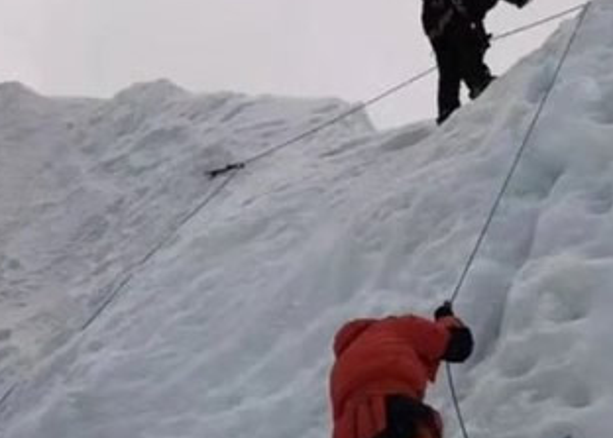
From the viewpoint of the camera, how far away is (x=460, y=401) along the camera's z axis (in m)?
6.88

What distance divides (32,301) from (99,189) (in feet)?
6.21

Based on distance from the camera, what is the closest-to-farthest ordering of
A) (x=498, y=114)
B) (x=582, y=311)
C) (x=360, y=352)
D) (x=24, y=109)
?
(x=360, y=352)
(x=582, y=311)
(x=498, y=114)
(x=24, y=109)

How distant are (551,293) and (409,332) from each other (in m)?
1.40

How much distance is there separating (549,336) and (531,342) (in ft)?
0.33

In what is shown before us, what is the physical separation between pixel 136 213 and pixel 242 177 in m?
1.17

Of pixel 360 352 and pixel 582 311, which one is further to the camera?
pixel 582 311

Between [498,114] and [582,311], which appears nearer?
[582,311]

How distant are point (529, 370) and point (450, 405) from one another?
18.3 inches

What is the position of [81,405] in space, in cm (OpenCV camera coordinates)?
(-152, 127, 937)

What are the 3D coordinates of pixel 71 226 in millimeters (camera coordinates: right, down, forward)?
(-2308, 85, 13756)

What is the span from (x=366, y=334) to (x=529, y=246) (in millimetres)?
2136

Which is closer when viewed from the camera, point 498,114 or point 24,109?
point 498,114

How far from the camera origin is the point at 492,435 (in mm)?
6454

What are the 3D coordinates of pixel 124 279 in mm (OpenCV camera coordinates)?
(-1523, 517, 11660)

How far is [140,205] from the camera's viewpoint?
43.5 ft

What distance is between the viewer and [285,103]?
14.5 metres

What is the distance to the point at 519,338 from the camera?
6.92m

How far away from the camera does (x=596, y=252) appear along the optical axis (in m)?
7.26

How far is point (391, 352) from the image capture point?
5773 millimetres

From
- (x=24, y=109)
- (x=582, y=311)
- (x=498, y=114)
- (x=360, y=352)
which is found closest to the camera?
(x=360, y=352)

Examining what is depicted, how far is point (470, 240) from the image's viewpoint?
8247mm

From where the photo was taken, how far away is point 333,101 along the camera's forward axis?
14.3 meters
